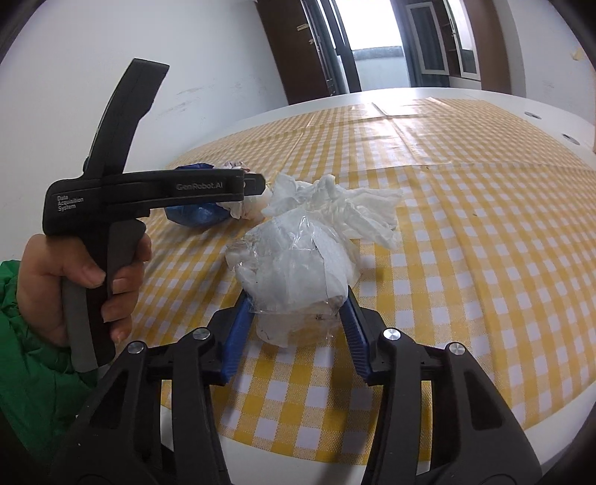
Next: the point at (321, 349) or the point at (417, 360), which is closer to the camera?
point at (417, 360)

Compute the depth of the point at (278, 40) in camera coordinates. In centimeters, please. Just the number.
165.8

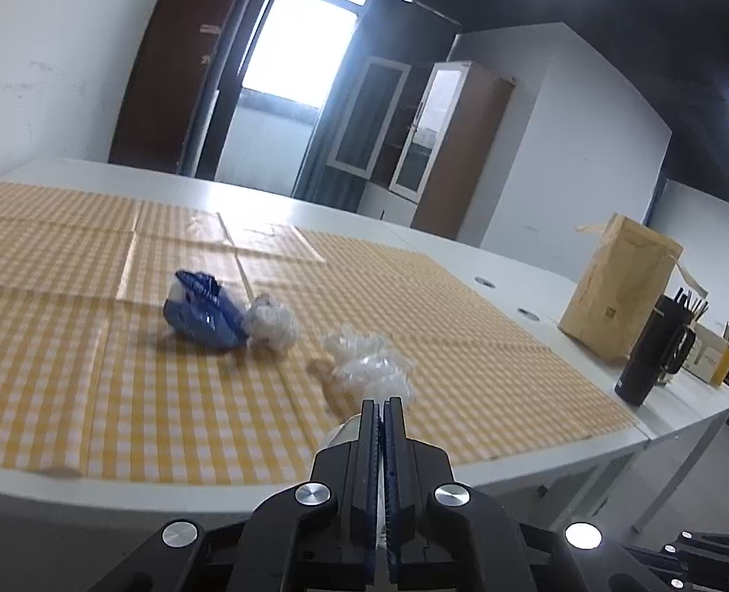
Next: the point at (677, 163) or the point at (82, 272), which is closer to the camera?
point at (82, 272)

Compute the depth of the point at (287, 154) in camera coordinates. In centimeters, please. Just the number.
373.8

